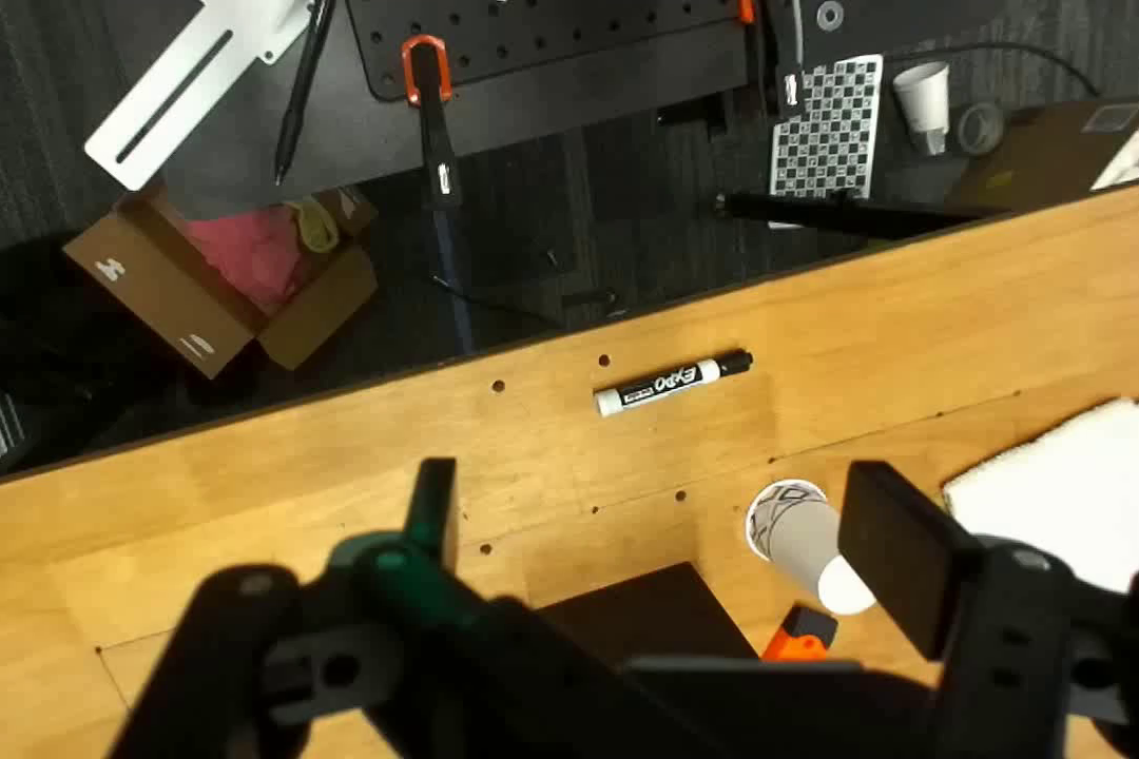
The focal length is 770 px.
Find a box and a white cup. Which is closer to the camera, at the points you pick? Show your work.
Box: pixel (137, 254), depth ≈ 116.7 cm
White cup: pixel (924, 82), depth ≈ 144.1 cm
Comparison: 116.7 < 144.1
Closer: box
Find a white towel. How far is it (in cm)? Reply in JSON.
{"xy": [1075, 493], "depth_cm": 65.7}
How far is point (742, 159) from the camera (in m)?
1.483
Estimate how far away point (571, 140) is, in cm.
142.5
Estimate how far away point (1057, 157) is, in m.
1.361
